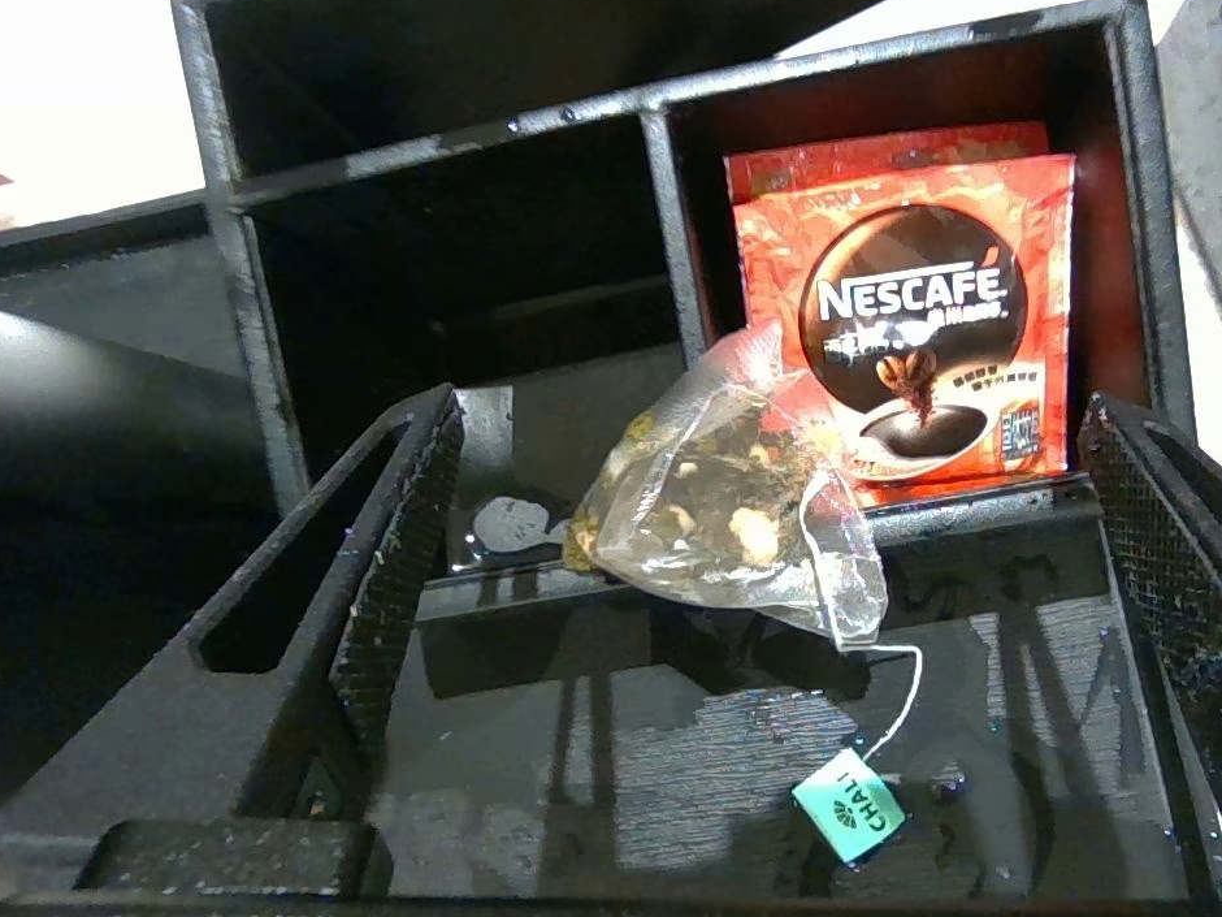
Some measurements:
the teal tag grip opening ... 1.9cm
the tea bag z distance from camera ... 13.3cm
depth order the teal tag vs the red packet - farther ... the teal tag
